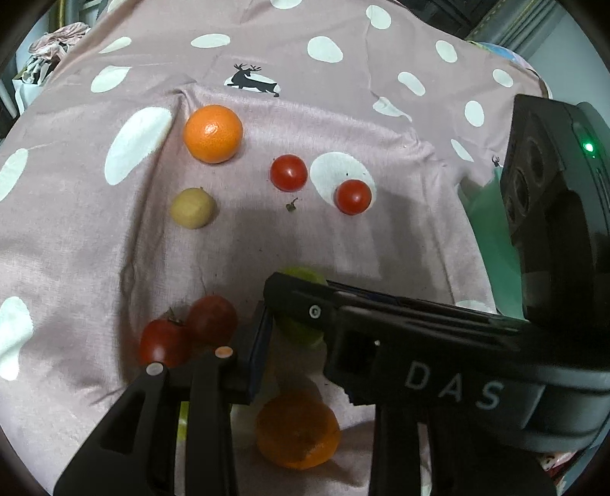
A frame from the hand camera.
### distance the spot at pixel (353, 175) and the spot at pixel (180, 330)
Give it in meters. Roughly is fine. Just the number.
0.19

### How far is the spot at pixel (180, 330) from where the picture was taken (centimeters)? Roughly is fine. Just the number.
10

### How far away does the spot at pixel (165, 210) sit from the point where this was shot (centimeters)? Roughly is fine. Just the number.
13

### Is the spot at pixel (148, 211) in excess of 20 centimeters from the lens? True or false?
false

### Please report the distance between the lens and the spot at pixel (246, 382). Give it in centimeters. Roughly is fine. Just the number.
6

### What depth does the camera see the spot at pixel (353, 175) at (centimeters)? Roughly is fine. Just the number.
21

